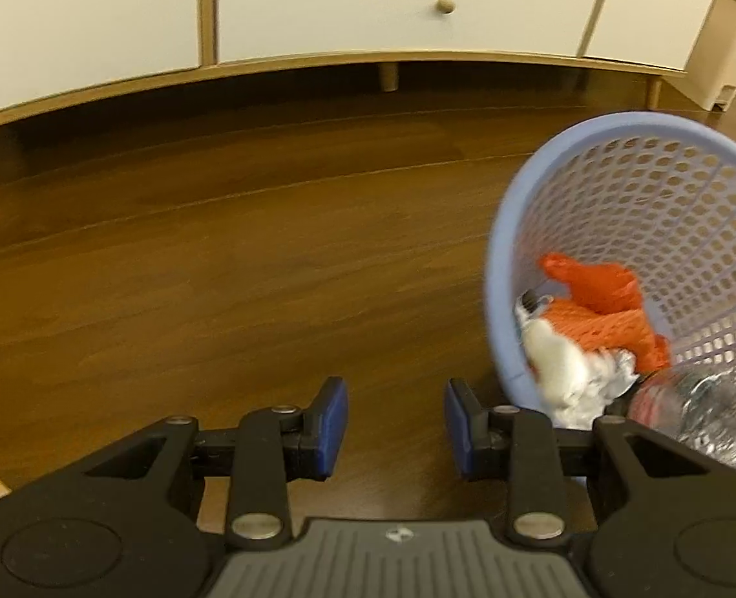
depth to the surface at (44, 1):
0.353 m.
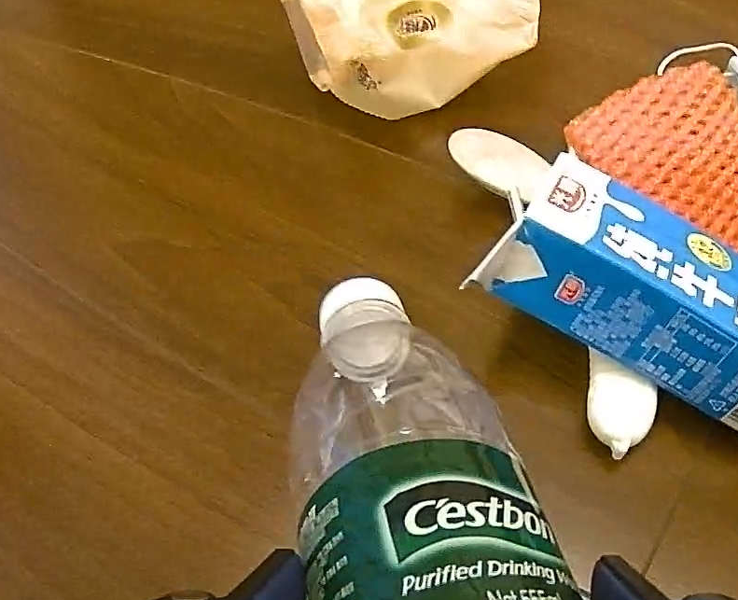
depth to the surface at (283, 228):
0.325 m.
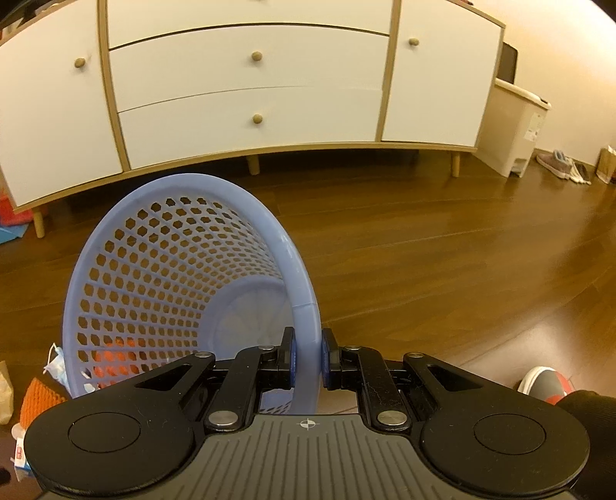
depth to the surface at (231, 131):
0.609 m.
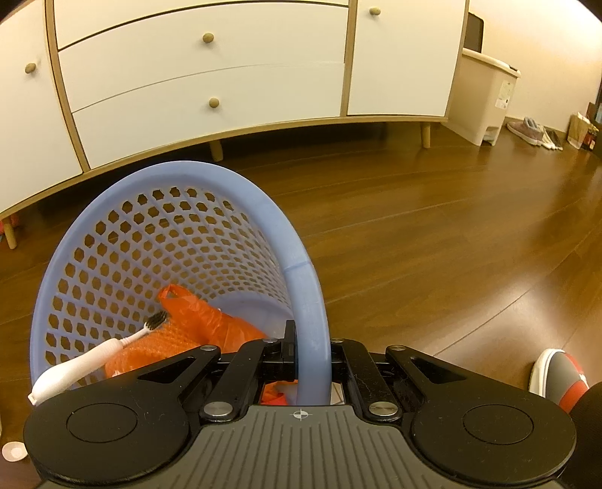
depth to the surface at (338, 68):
0.579 m.
